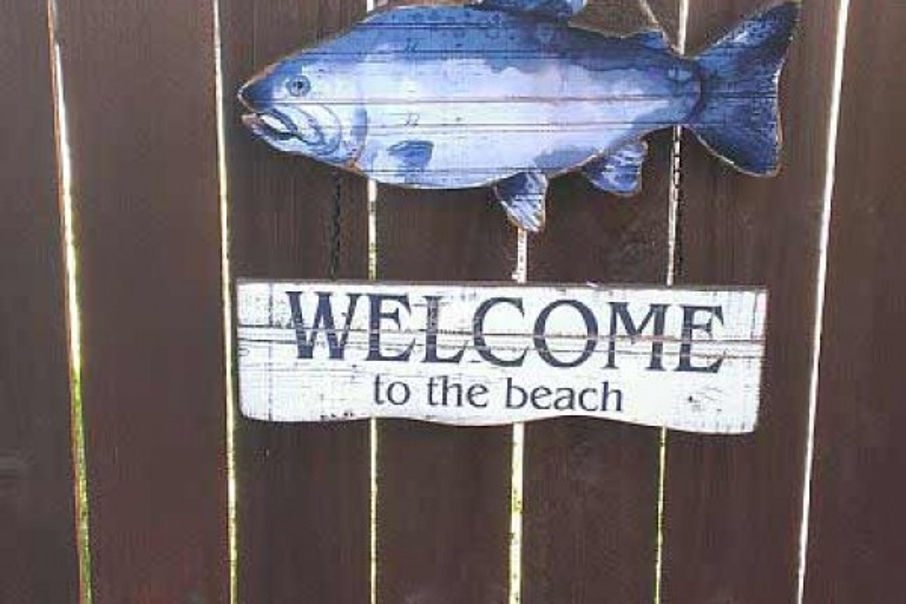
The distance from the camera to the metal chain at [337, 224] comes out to 1.31m.
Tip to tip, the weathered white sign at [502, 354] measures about 0.40m.
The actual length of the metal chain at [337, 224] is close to 0.08m.
